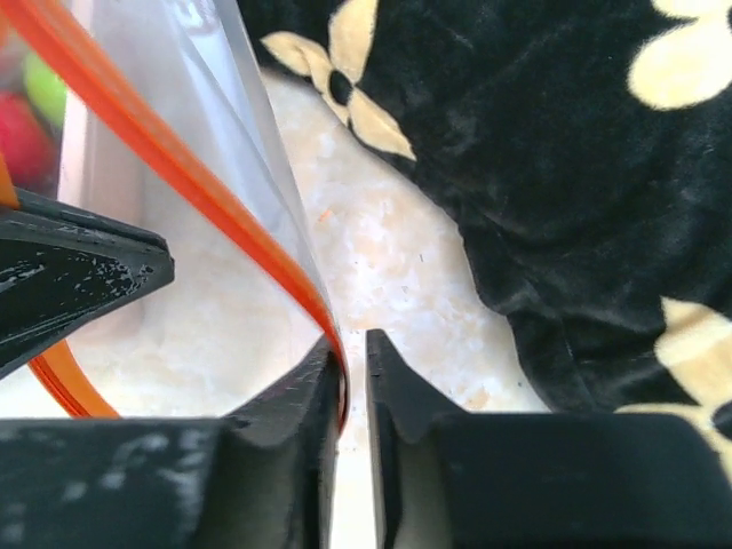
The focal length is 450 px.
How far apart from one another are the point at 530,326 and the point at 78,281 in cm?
28.2

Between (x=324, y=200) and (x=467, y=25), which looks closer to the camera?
(x=467, y=25)

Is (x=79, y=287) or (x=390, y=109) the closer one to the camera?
(x=79, y=287)

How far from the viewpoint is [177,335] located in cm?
35.8

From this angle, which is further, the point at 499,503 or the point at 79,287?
the point at 79,287

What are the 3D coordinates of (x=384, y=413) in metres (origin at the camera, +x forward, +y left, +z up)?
(0.083, -0.004, -0.025)

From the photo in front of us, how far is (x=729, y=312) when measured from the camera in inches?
8.81

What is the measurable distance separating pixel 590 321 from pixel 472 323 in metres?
0.11

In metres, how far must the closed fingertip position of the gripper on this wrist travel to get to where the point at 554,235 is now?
0.18

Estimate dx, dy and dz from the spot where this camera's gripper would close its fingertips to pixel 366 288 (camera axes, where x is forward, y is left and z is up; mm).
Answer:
(229, -4, 11)

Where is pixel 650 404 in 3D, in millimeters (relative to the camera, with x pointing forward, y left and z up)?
(263, -169, -75)

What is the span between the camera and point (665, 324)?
24.5 centimetres

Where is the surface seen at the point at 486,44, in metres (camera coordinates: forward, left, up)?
(0.261, -0.071, 0.137)

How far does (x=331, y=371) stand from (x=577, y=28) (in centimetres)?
23.2

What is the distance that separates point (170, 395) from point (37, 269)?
25.9cm

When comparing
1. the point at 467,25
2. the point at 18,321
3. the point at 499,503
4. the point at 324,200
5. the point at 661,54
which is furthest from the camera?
the point at 324,200

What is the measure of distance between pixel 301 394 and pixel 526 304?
0.859 ft

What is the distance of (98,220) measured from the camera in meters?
0.13

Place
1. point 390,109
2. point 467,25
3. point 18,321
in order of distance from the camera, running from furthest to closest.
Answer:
point 390,109 → point 467,25 → point 18,321

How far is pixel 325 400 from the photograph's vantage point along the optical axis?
0.10 meters

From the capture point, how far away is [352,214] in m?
0.39

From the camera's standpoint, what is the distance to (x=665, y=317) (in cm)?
24.3

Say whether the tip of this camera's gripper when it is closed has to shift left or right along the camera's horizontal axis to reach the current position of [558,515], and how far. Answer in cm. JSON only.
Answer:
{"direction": "right", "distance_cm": 1.7}

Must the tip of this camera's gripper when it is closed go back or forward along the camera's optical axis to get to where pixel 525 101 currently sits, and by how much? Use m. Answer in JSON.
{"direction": "forward", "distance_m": 0.107}

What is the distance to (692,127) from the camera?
0.22 metres

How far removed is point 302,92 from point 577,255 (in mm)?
290

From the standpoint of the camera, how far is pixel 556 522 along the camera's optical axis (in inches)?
1.17
